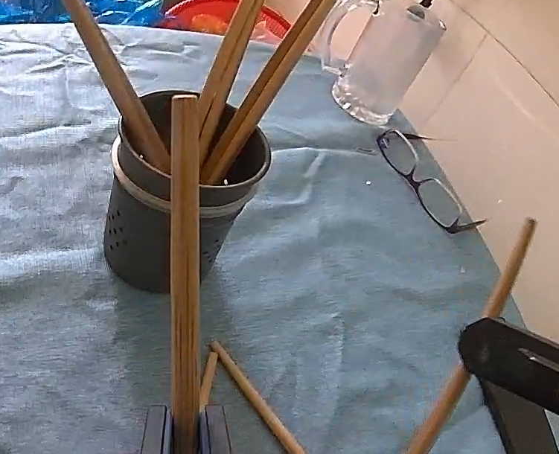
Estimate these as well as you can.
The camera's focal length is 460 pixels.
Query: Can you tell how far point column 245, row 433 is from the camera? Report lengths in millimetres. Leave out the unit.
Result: 244
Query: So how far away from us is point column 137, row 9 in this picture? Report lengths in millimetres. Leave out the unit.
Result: 620
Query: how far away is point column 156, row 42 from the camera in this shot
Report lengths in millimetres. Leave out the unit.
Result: 472
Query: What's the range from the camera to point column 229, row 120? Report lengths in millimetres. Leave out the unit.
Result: 263
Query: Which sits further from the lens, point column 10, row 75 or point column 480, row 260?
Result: point column 480, row 260
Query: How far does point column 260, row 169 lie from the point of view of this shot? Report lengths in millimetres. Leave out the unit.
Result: 244
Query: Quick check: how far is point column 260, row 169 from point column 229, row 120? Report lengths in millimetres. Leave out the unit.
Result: 41
